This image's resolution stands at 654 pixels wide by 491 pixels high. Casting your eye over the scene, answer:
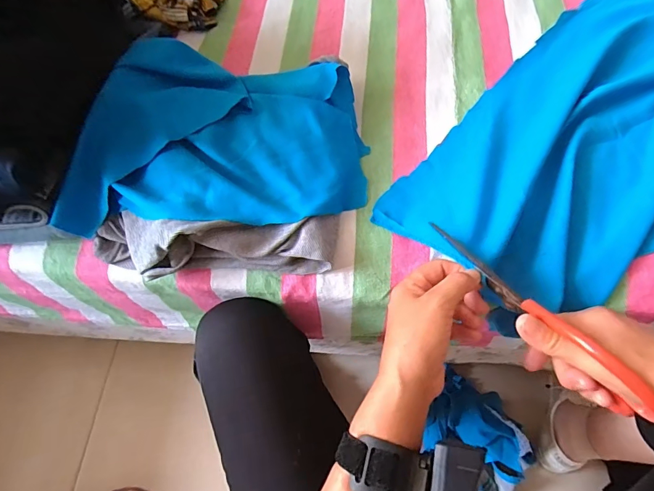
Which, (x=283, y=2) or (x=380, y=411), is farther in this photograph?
(x=283, y=2)

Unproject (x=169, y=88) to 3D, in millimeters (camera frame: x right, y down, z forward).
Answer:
(-160, -159, 400)

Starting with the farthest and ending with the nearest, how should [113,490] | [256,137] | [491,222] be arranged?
[113,490] → [256,137] → [491,222]

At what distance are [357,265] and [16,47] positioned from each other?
345mm

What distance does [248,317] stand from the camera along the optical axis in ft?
1.44

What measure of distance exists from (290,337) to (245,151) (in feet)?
0.70

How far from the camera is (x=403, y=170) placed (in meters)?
0.43

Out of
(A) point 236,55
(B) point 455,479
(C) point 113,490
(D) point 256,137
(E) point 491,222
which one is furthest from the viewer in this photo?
(C) point 113,490

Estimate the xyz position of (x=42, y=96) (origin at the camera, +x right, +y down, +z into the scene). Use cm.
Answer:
(-24.5, -12.8, 34.0)

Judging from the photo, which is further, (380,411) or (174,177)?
(174,177)

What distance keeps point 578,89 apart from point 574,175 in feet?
0.34

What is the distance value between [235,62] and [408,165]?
264 mm

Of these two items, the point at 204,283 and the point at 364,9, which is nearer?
the point at 204,283

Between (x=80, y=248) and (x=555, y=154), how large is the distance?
1.671 feet

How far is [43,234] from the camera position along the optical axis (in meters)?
0.42

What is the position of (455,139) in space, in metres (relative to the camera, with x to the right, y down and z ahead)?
(0.142, -0.116, 0.435)

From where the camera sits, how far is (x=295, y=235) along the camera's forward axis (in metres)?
0.38

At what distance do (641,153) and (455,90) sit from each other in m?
0.20

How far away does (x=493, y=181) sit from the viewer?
387 mm

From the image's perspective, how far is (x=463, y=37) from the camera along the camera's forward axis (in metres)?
0.51

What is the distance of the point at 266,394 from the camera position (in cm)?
42.2

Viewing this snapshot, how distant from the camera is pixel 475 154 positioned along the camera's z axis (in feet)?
1.36

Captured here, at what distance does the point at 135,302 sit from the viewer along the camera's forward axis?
478 mm
